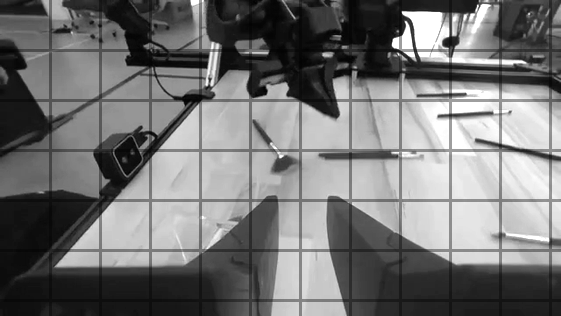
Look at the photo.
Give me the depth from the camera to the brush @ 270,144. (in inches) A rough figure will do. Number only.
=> 17
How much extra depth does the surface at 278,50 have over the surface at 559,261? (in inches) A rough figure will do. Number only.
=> 5
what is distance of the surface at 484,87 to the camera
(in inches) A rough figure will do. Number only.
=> 24
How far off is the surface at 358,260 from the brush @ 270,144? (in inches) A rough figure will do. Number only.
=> 14
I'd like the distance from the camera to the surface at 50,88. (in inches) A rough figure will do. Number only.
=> 107
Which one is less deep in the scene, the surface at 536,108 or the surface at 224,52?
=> surface at 536,108
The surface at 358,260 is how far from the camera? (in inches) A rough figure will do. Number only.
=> 3
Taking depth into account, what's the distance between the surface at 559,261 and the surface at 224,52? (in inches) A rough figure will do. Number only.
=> 26
